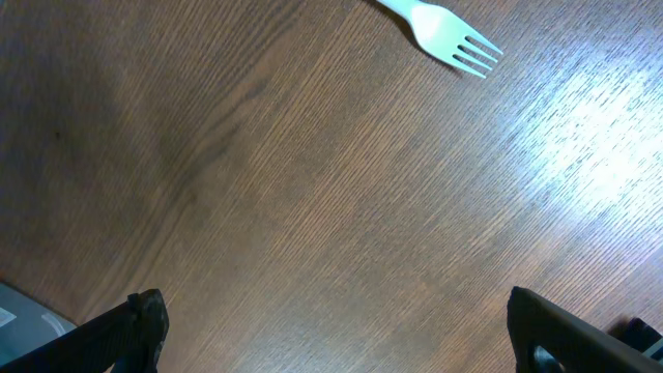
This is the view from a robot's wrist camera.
| the white plastic fork gripper-relative location | right: 6.9cm / up: 7.1cm / forward: 15.4cm |
